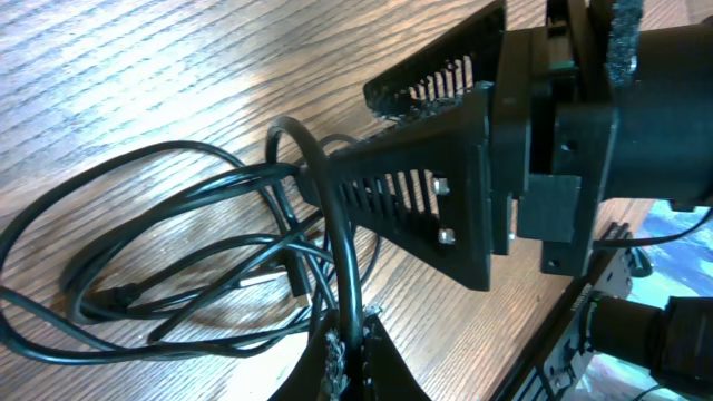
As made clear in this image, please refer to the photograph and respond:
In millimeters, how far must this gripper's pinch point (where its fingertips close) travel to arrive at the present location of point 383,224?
48

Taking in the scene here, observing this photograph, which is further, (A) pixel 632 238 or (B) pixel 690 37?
(A) pixel 632 238

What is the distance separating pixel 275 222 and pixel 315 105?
84 millimetres

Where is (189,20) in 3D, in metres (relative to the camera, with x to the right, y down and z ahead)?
(-0.095, -0.103, 0.204)

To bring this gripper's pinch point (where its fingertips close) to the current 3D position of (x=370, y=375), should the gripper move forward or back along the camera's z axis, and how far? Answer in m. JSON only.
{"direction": "back", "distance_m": 0.033}

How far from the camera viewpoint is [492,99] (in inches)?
3.76

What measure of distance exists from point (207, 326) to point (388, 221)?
146 millimetres

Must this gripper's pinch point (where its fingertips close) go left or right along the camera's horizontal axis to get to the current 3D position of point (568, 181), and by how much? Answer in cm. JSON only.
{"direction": "right", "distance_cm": 5.7}

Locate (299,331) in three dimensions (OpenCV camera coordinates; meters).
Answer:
(-0.038, 0.085, 0.237)

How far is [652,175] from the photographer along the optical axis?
0.353 ft

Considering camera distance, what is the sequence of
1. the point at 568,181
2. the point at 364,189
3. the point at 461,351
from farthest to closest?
the point at 461,351 > the point at 364,189 > the point at 568,181

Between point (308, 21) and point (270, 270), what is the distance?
16.6cm

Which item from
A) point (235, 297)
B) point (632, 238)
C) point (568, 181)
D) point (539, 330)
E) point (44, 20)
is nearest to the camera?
point (568, 181)

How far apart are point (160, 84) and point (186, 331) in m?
0.140

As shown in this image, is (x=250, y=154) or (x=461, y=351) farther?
(x=461, y=351)

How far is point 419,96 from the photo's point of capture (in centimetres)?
19.3

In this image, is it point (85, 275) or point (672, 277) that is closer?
point (85, 275)

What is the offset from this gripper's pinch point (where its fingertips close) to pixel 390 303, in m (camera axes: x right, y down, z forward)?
(0.027, 0.048, 0.194)

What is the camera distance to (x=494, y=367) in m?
0.362

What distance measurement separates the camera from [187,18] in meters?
0.203

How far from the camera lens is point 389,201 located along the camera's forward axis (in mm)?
132

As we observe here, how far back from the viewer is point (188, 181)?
0.679ft

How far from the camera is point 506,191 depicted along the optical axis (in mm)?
95

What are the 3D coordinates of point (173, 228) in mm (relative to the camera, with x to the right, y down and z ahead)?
(-104, 16, 203)

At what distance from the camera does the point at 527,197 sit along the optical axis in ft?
0.341

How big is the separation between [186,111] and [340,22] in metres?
0.125

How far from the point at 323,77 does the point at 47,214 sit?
0.572 feet
